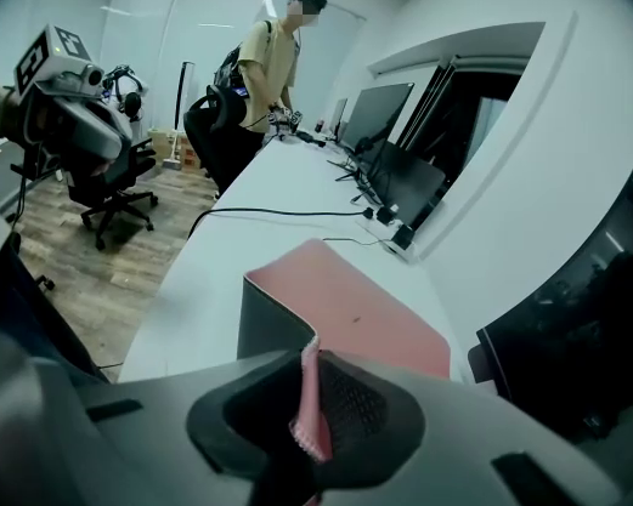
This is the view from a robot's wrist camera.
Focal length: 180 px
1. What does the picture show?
It shows a robot gripper's view of a pink mat being held over a white desk in an office or lab.
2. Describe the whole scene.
A gripper holds the edge of a pink mat with a dark underside over a long white desk. Monitors and cables sit along the desk by the wall, and someone in a yellowish shirt stands at the far end. Office chairs and robotic equipment are on the left, on a wood-look floor.
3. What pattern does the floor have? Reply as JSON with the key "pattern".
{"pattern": "wood grain planks"}
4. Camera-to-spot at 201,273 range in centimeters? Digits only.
25.5
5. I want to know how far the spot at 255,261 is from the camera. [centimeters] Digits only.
31.4
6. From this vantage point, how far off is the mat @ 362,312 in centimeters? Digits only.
31.5
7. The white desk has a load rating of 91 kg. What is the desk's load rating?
91 kg
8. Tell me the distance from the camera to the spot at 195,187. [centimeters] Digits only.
171.2
